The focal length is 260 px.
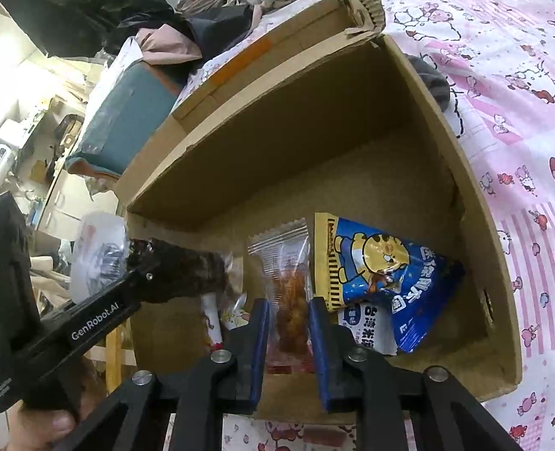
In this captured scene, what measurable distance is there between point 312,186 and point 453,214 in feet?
0.42

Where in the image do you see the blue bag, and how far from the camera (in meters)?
(383, 271), 0.150 meters

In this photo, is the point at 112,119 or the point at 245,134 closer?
the point at 245,134

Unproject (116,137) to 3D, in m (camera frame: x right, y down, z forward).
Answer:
(-0.397, -0.222, 0.538)

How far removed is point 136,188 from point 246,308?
185mm

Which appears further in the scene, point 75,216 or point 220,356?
point 75,216

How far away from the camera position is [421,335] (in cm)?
12.8

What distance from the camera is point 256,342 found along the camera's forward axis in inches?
3.42

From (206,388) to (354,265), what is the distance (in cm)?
12.7

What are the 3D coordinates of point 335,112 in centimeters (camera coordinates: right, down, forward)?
(4.0, -8.0, 17.1)

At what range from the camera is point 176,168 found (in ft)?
0.67

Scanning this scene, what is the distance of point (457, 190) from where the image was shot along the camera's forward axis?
0.12 m

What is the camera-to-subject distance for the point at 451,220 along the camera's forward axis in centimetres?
16.1

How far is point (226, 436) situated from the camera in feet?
0.73

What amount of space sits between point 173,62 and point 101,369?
1737 mm

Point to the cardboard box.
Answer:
[418, 126]

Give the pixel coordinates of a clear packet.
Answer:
(287, 280)

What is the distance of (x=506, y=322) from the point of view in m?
0.07

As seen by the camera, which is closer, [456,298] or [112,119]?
[456,298]

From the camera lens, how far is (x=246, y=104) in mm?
158
